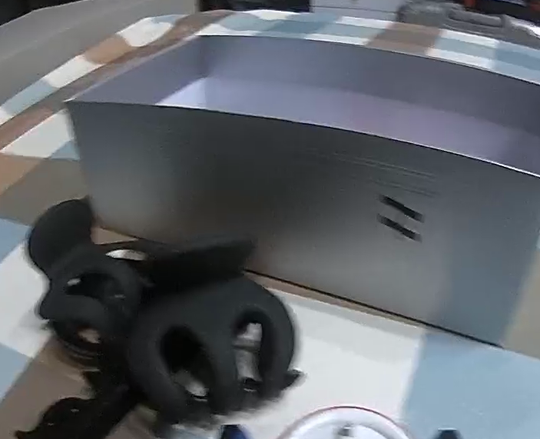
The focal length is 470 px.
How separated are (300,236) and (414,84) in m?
0.099

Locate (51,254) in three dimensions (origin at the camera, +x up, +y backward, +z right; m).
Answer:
(-0.009, -0.149, -0.075)

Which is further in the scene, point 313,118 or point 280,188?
point 313,118

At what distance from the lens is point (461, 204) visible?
0.123m

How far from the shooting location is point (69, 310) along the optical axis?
13.4 centimetres

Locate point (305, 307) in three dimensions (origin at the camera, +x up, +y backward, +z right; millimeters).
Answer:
(-31, -164, 12)

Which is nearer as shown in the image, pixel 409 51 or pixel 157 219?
pixel 157 219

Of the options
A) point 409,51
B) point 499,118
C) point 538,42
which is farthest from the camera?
point 538,42

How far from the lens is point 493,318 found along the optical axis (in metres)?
0.137

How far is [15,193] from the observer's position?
262 mm

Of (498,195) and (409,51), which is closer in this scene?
(498,195)

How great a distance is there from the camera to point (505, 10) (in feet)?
3.819

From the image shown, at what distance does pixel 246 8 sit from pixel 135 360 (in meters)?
2.005

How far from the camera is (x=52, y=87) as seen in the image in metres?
0.436

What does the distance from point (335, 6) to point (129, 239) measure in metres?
1.639

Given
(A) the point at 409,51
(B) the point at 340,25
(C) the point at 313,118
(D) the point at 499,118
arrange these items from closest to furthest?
1. (D) the point at 499,118
2. (C) the point at 313,118
3. (A) the point at 409,51
4. (B) the point at 340,25

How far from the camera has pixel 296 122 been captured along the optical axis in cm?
13.6

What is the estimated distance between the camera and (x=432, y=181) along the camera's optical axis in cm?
12.4

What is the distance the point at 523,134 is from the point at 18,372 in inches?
8.97

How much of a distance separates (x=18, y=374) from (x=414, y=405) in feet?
0.456

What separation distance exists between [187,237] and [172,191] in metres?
0.022

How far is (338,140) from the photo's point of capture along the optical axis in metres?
0.132

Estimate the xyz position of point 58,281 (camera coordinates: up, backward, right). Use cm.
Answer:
(-1.7, -14.4, -7.0)
